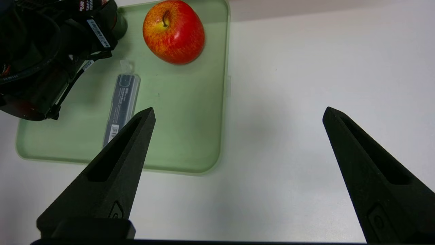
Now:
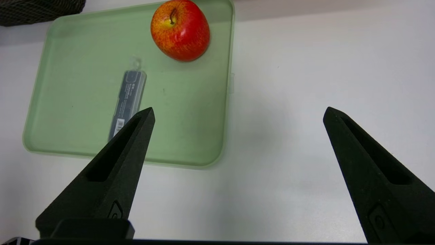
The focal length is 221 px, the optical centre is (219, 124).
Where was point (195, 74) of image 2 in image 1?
[190, 77]
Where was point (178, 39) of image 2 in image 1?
[171, 43]
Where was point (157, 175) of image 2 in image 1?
[155, 181]
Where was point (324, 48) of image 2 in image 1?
[321, 48]
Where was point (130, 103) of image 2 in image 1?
[124, 108]
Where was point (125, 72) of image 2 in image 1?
[119, 76]
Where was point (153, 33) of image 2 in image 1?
[146, 37]
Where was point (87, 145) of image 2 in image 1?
[83, 151]
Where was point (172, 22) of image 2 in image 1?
[165, 25]
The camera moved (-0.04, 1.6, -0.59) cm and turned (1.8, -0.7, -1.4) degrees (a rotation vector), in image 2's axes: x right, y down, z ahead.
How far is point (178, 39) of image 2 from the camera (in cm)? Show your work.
Same point in image 1: (171, 43)
Lens distortion: small
Without the rotation = (171, 43) rotated by (-1.8, 0.7, 1.4) degrees = (176, 50)
Parallax in y = 50 − 39 = 11 px
Pixels from centre = 50 − 124 = -74 px
Depth = (focal length × move down − pixels from centre × move ahead) / parallax = (221 × 1.6 − (-74) × (-0.59)) / 11 = (353.6 − 43.66) / 11 = 309.94 / 11 = 28.2 cm
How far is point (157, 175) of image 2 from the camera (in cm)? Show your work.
Same point in image 1: (155, 181)
Lens distortion: small
Without the rotation = (155, 181) rotated by (-1.8, 0.7, 1.4) degrees = (156, 187)
Parallax in y = 187 − 175 = 12 px
Pixels from centre = 187 − 124 = 63 px
Depth = (focal length × move down − pixels from centre × move ahead) / parallax = (221 × 1.6 − 63 × (-0.59)) / 12 = (353.6 − (-37.17)) / 12 = 390.77 / 12 = 32.6 cm
